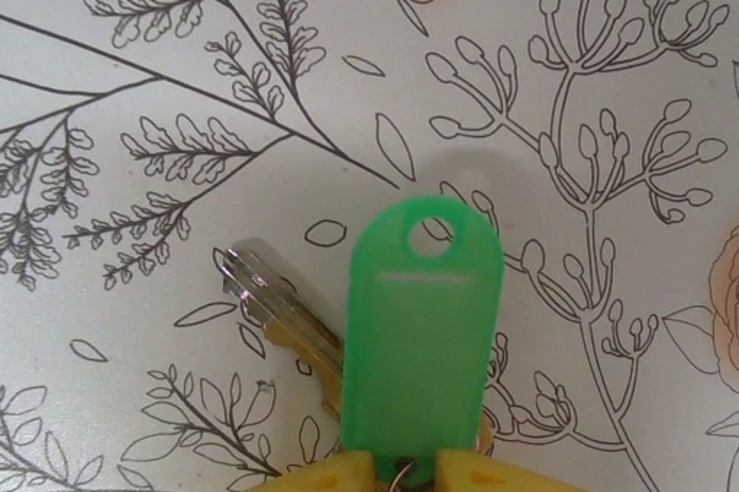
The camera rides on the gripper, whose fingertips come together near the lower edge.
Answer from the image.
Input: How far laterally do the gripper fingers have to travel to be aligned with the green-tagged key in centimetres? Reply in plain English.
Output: 0.2 centimetres to the right, more or less.
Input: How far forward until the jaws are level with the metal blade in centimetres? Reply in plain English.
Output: Estimated 0.8 centimetres.
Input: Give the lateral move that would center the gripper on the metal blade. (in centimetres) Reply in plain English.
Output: From here, 2.0 centimetres to the left.
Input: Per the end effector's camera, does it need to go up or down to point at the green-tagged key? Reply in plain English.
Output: Camera frame says up.
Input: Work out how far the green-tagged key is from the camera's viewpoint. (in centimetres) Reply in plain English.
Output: Somewhere near 8.3 centimetres.
